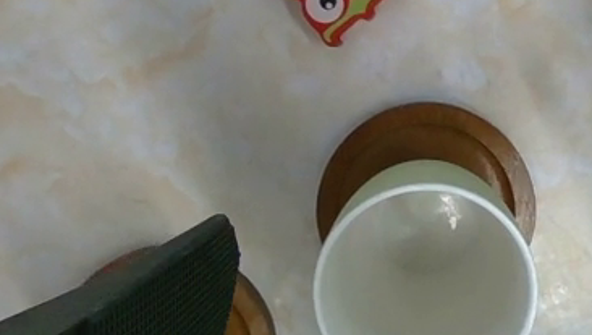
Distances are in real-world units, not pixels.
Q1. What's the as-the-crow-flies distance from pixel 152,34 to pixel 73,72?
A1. 4.5 centimeters

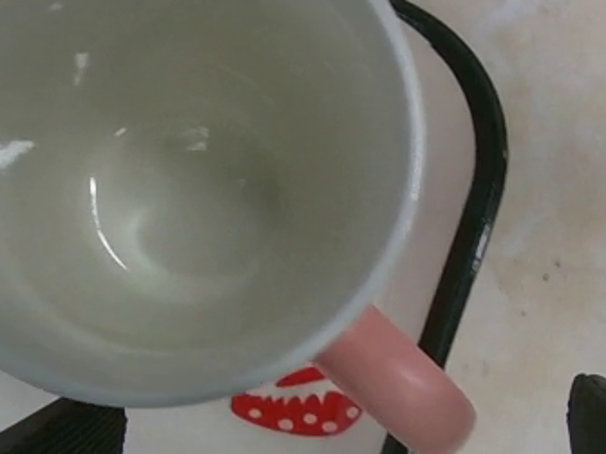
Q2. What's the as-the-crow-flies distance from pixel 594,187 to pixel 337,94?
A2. 12.6 centimeters

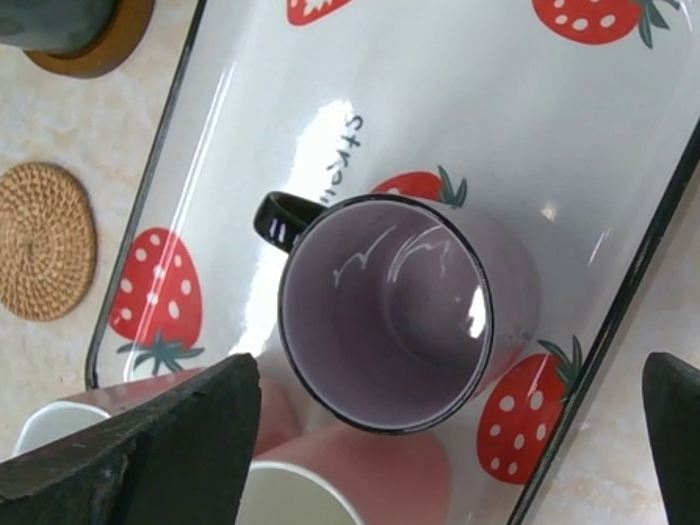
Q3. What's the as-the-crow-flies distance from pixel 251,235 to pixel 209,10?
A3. 12.1 centimeters

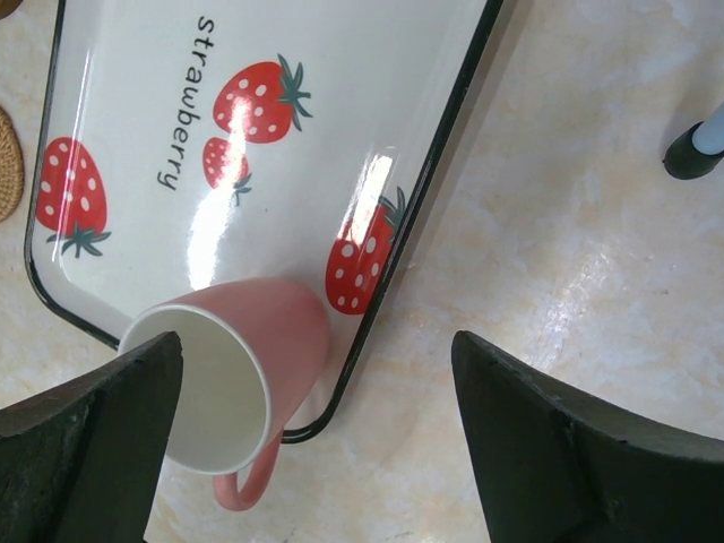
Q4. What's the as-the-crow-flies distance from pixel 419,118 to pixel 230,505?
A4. 22.2 centimeters

